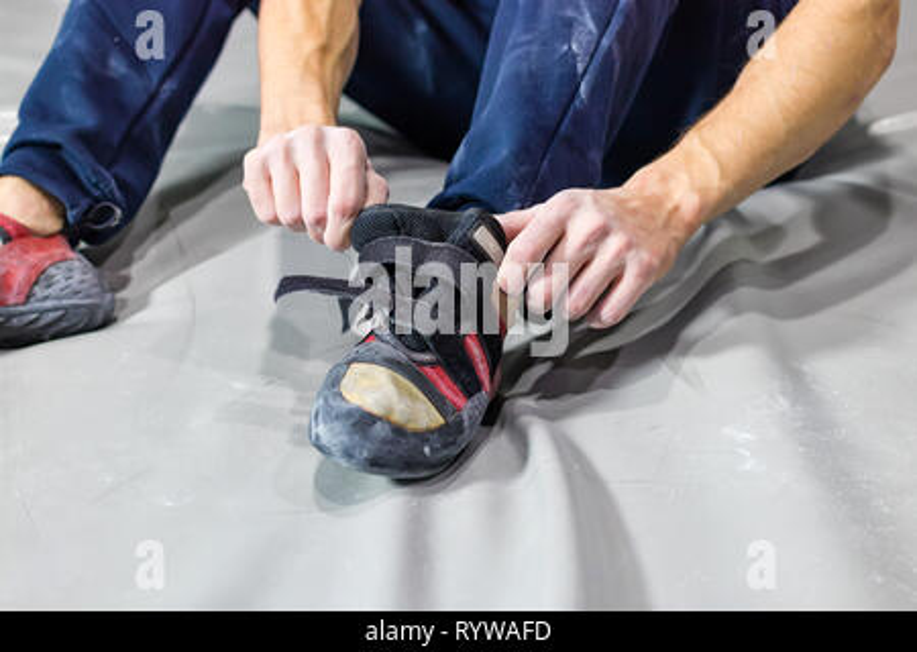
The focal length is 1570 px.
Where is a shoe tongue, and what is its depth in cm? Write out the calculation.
Location: (430, 231)
Endpoints: (351, 233), (504, 241)
Size in pixels = sqrt((504 - 351)^2 + (241 - 233)^2) = 153 px
Physical size ≈ 9.9 cm
Depth = focal length * physical size / size in pixels = 1570 * 9.9 / 153 = 101.6 cm
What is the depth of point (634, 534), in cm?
97.5
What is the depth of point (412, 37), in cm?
136.3
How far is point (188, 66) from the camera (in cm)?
130.2
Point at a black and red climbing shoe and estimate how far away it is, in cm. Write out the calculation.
Location: (412, 341)
Endpoints: (384, 473), (443, 212)
Size in pixels = sqrt((443 - 384)^2 + (473 - 212)^2) = 268 px
Physical size ≈ 17.4 cm
Depth = focal length * physical size / size in pixels = 1570 * 17.4 / 268 = 101.9 cm
